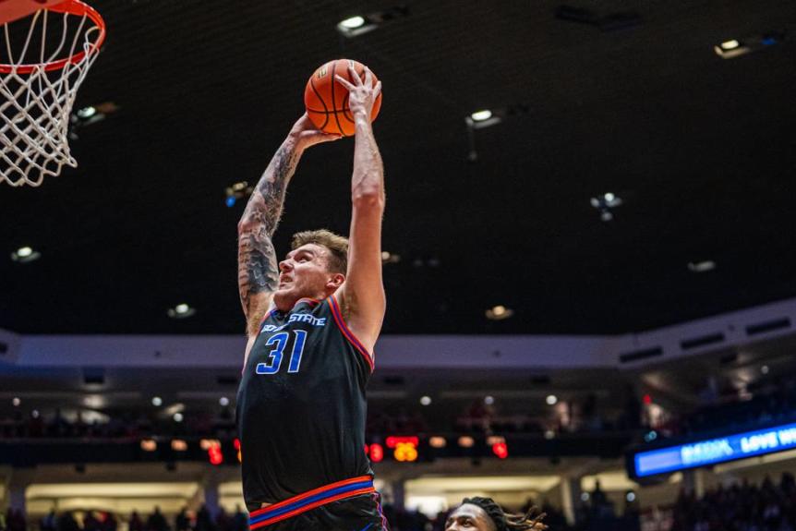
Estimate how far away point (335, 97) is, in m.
4.52
